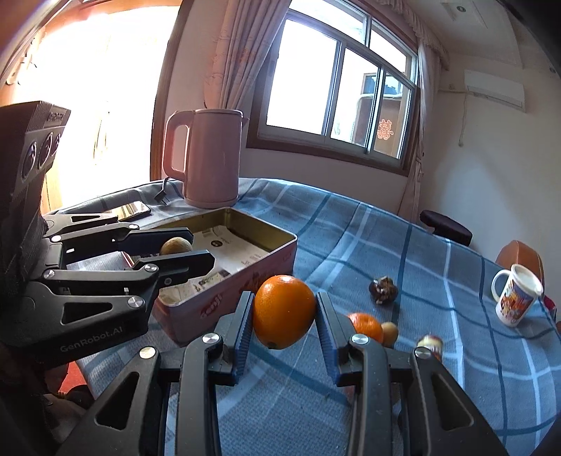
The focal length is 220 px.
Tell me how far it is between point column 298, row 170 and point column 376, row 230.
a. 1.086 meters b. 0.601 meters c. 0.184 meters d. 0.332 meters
a
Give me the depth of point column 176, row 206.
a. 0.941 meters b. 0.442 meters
b
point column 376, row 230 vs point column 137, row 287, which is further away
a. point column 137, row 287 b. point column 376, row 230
b
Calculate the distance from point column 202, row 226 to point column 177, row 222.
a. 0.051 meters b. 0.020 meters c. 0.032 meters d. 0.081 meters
a
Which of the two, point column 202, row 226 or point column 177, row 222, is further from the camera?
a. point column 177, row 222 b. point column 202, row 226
b
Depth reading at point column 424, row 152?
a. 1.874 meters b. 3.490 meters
a
